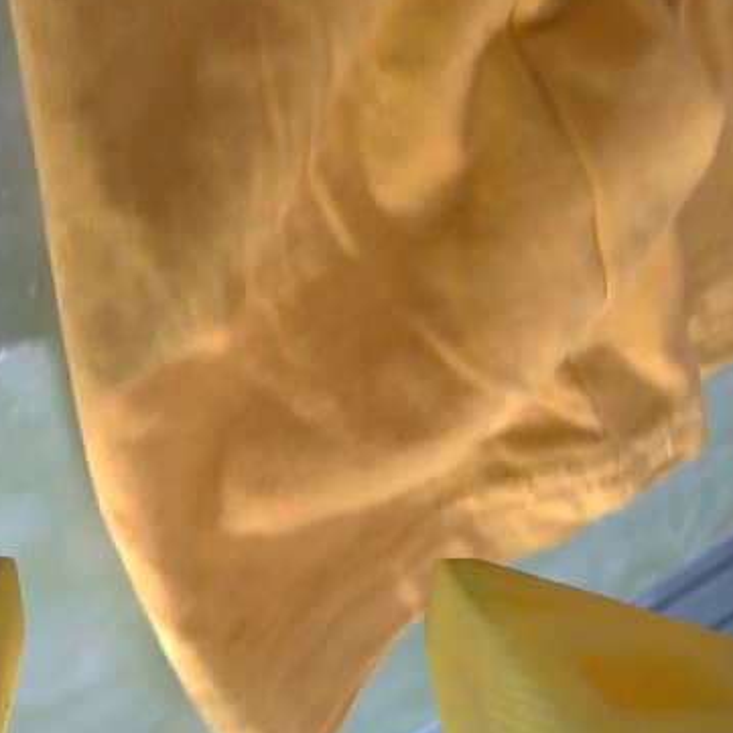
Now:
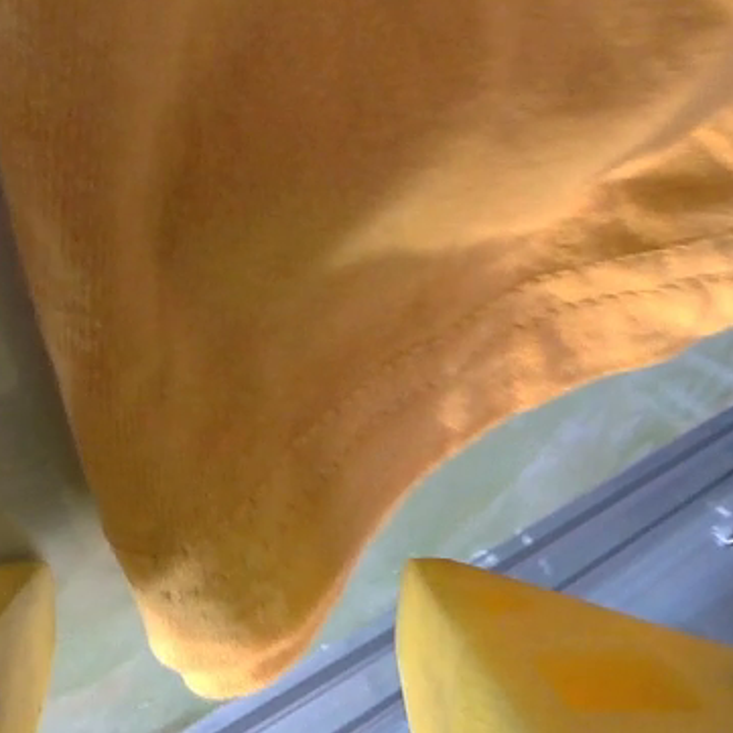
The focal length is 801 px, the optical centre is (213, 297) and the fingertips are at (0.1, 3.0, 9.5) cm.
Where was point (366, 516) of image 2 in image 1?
[357, 671]
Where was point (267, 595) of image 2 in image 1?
[284, 725]
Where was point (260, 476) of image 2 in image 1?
[270, 654]
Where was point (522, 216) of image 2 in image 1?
[424, 471]
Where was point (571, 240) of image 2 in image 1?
[468, 475]
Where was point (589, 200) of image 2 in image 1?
[473, 450]
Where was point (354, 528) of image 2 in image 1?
[349, 680]
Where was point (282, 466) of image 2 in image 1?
[285, 646]
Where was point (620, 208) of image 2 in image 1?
[498, 450]
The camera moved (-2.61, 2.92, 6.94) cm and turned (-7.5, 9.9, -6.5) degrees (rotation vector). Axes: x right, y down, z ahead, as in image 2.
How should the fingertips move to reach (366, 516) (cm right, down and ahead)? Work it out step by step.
Match in image 1: (357, 671)
Lens distortion: small
Corrected for the turn = (357, 671) rotated by (7.5, -9.9, 6.5) degrees = (179, 552)
Shift in x = 179 − 366 = -187 px
Pixels from centre = 179 − 213 = -34 px
Depth = (focal length × move right − pixels from centre × move ahead) / shift = (801 × (-2.61) − (-34) × 6.94) / (-187) = (-2090.61 − (-235.96)) / (-187) = -1854.65 / (-187) = 9.9 cm
Right of the camera = (x − centre x) × depth / focal length = (366 − 213) × 9.9 / 801 = 1.9 cm
Down from the camera = (y − centre y) × depth / focal length = (516 − 297) × 9.9 / 801 = 2.7 cm
From the fingertips = (right, down, depth) − fingertips = (1.9, 2.7, 9.9) − (0.1, 3.0, 9.5) = (1.8, -0.3, 0.4) cm
Between the fingers? yes
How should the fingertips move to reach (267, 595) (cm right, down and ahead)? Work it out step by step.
Match in image 1: (284, 725)
Lens distortion: small
Corrected for the turn = (284, 725) rotated by (7.5, -9.9, 6.5) degrees = (105, 597)
Shift in x = 105 − 267 = -162 px
Pixels from centre = 105 − 213 = -108 px
Depth = (focal length × move right − pixels from centre × move ahead) / shift = (801 × (-2.61) − (-108) × 6.94) / (-162) = (-2090.61 − (-749.52)) / (-162) = -1341.09 / (-162) = 8.3 cm
Right of the camera = (x − centre x) × depth / focal length = (267 − 213) × 8.3 / 801 = 0.6 cm
Down from the camera = (y − centre y) × depth / focal length = (595 − 297) × 8.3 / 801 = 3.1 cm
From the fingertips = (right, down, depth) − fingertips = (0.6, 3.1, 8.3) − (0.1, 3.0, 9.5) = (0.5, 0.1, -1.2) cm
Between the fingers? yes
